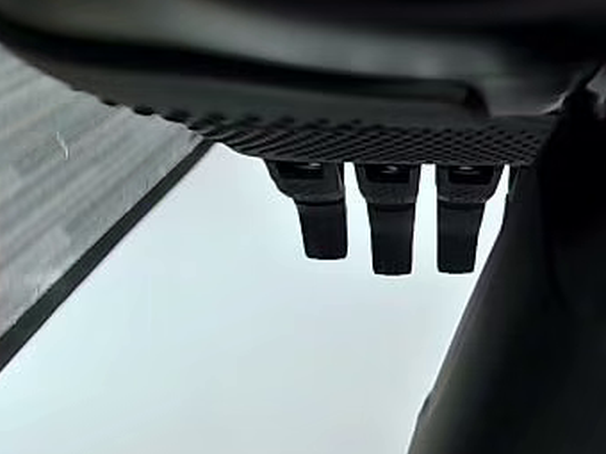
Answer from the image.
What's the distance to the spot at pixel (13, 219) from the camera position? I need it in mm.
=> approx. 959 millimeters
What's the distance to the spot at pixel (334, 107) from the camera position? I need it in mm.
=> approx. 67 millimeters
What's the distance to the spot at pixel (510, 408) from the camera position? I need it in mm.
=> approx. 62 millimeters
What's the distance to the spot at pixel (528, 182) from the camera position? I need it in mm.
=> approx. 61 millimeters
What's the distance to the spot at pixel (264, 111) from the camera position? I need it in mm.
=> approx. 71 millimeters
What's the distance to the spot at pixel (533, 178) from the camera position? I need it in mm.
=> approx. 60 millimeters
